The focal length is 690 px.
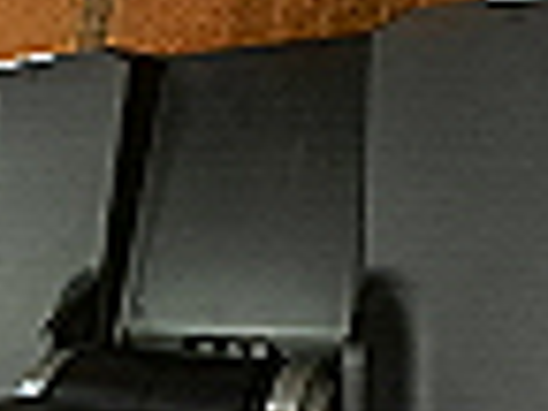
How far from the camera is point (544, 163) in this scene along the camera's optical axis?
16.02 inches

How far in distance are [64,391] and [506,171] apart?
282 mm

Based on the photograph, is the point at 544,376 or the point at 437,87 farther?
the point at 437,87

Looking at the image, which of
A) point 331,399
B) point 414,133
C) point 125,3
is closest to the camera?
point 331,399

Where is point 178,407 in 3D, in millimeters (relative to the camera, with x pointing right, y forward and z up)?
(-47, 335, -100)

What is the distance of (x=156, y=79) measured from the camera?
21.69 inches

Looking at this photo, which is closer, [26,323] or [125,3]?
[26,323]

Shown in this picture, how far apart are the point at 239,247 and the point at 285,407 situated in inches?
6.96

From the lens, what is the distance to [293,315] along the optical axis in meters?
0.46

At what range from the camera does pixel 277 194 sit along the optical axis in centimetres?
49.3

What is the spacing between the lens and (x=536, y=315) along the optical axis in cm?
38.4

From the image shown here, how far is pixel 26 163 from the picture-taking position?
1.771ft

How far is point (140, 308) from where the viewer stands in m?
0.51

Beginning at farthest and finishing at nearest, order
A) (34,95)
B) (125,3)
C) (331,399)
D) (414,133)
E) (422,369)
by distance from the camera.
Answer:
(125,3)
(34,95)
(414,133)
(422,369)
(331,399)

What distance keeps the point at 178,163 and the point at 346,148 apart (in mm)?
133

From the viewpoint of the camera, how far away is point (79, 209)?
1.674 ft

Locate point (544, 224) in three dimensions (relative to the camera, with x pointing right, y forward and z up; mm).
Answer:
(157, 397, -11)

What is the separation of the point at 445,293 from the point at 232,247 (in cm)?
16.0

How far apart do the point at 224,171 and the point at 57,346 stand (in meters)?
0.17

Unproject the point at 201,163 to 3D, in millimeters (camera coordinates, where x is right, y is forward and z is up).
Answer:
(-55, 525, 31)

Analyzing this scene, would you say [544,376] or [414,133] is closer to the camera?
[544,376]

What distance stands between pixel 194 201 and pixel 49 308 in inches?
5.13

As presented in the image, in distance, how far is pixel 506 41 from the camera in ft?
1.42
